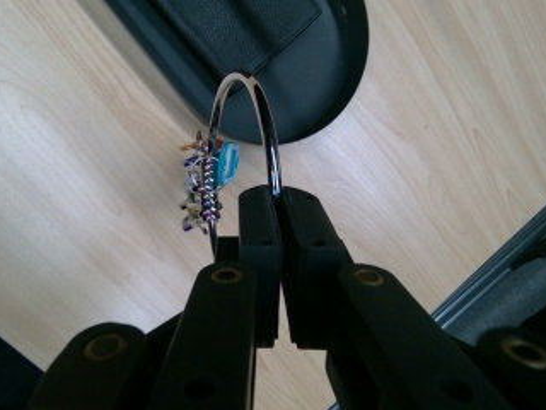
Operator: is the surface at (4, 120) further away than 0.4 m from cam
Robot: Nope.
Operator: What's the camera's distance to the surface at (285, 79) (metres)?
Robot: Estimated at 0.302 m.
Operator: In the actual world, the surface at (388, 263) is how far from the surface at (393, 101) (metres)?
Robot: It comes to 0.150 m.
Operator: The surface at (248, 40) nearer to the lens than the surface at (526, 62)?
Robot: Yep.
Operator: Could you tell me how far apart the surface at (248, 40) and the surface at (285, 79) really are (metres)?
Robot: Just about 0.042 m.
Operator: Tell me how far into the scene the surface at (393, 101) sits, measured from the camera. (in metres)
Robot: It's roughly 0.335 m from the lens.
Operator: need distance the surface at (4, 120) to the surface at (526, 62)
(in metres)
Robot: approx 0.453 m
